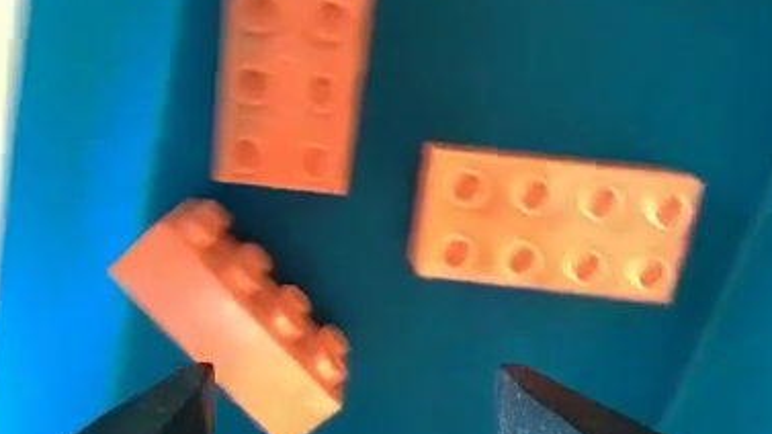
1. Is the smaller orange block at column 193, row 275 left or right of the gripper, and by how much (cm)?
left: 3.7 centimetres
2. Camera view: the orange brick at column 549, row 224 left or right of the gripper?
right
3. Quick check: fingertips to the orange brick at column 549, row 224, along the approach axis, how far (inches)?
2.3 inches
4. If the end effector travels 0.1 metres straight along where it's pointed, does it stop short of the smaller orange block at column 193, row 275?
no
